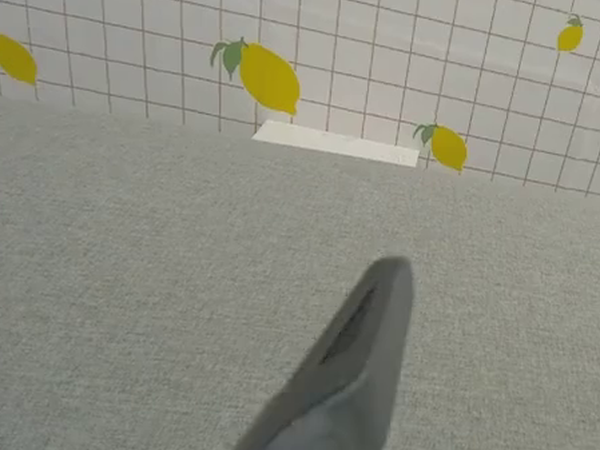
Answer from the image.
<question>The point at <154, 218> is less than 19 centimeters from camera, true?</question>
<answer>no</answer>
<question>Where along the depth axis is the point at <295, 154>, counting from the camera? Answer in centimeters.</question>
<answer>46.1 centimeters</answer>
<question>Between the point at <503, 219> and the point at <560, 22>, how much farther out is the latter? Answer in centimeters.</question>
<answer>42.9 centimeters</answer>
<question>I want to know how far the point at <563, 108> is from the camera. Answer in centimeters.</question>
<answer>88.9 centimeters</answer>
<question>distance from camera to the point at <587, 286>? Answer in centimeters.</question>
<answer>33.6 centimeters</answer>
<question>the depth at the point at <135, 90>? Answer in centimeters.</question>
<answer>104.6 centimeters</answer>
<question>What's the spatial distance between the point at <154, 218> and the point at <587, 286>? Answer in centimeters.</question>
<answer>23.1 centimeters</answer>
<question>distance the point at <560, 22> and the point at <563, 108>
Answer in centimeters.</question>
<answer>12.5 centimeters</answer>
